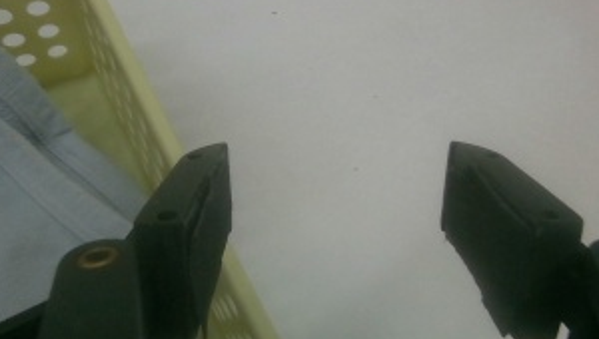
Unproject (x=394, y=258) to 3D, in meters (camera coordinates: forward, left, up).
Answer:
(0.251, -0.054, -0.051)

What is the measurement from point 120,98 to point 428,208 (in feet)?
0.606

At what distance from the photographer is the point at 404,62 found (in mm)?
300

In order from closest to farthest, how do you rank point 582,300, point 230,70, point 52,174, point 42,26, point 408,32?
point 582,300, point 52,174, point 42,26, point 230,70, point 408,32

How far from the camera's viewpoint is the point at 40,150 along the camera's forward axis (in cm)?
17.4

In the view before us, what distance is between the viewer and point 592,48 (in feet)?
1.171

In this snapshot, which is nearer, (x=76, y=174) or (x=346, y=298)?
(x=76, y=174)

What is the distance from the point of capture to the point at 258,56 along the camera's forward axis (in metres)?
0.271

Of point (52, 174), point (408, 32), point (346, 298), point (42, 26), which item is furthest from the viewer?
point (408, 32)

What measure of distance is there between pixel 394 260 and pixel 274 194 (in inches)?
3.08

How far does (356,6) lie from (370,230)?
6.29 inches

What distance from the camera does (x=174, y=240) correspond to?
70 mm

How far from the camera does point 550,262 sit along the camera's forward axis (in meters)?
0.070

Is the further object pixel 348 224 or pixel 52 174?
pixel 348 224

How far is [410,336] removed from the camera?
0.784 feet

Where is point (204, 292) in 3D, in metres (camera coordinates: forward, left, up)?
(0.079, 0.017, -0.022)

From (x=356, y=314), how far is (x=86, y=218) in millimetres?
145

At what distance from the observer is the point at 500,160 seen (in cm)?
9.1

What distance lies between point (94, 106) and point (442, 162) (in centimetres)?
21.0

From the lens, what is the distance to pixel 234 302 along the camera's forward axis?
146 millimetres

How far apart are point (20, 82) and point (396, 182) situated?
201mm

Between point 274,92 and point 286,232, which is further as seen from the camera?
point 274,92

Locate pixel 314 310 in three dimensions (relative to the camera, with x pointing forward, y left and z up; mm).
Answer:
(230, -8, -73)
